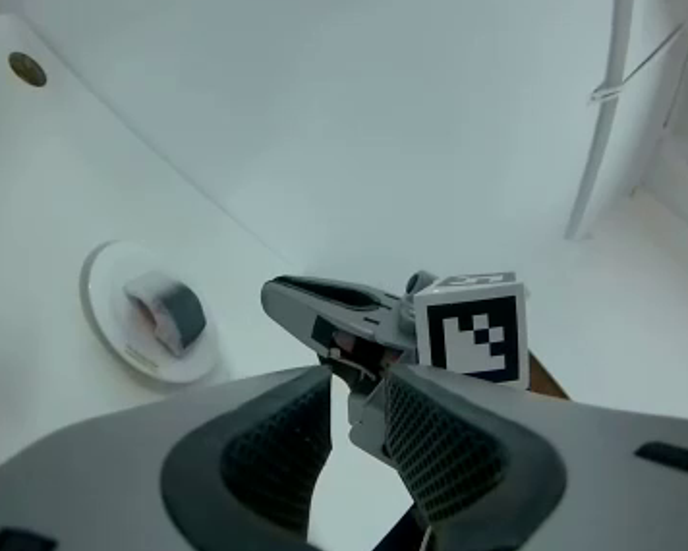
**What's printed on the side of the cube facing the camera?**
It has a black and white square fiducial-style marker on it.

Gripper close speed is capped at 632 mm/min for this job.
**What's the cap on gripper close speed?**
The gripper close speed is capped at 632 mm/min.

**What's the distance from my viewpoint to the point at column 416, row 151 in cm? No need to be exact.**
Somewhere near 69 centimetres.

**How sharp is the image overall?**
soft and slightly blurry

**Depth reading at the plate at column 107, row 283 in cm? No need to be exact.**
23 centimetres, roughly.

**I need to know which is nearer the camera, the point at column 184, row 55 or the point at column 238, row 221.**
Going with the point at column 184, row 55.

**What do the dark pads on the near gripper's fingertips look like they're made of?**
black rubber or soft plastic

